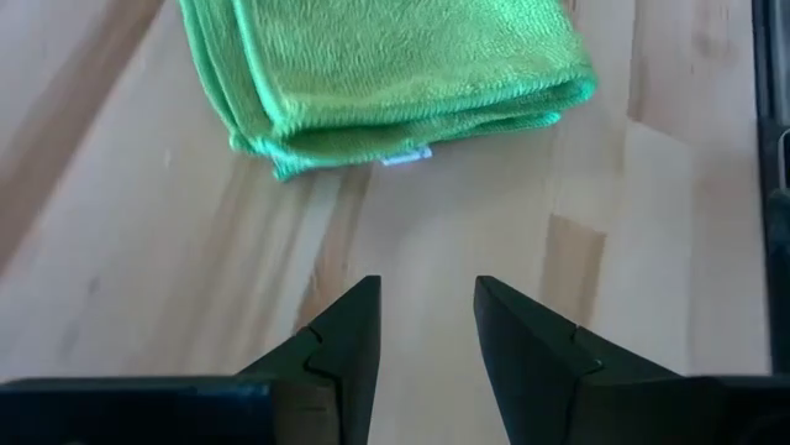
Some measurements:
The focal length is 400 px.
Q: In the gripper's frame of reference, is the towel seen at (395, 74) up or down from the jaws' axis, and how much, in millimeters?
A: Move 58mm up.
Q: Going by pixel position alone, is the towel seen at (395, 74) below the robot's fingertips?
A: No.
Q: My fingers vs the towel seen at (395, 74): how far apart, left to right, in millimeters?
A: 11mm to the left, more or less.
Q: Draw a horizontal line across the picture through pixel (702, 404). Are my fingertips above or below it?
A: In the picture, the fingertips are above pixel (702, 404).
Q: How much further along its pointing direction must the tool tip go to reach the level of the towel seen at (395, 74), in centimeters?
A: Close to 7cm.
